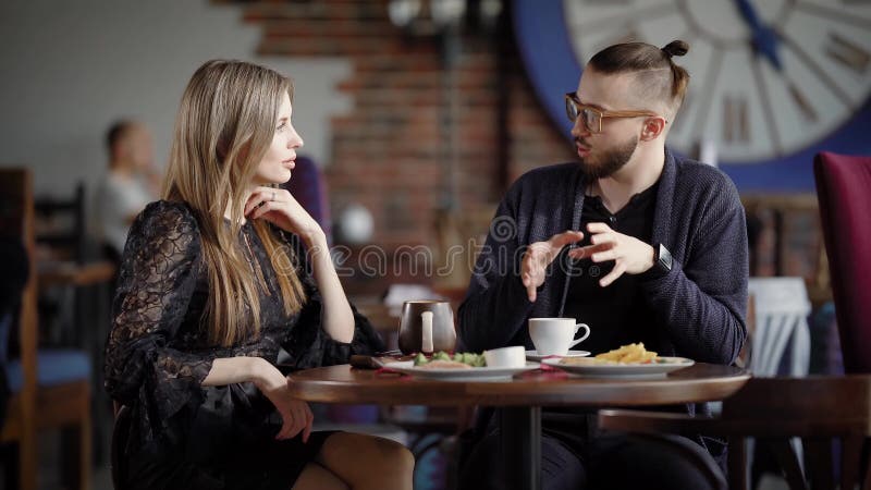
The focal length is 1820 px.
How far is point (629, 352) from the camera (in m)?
3.05
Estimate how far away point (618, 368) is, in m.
2.95
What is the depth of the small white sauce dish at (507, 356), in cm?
300.2
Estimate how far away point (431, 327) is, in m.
3.27
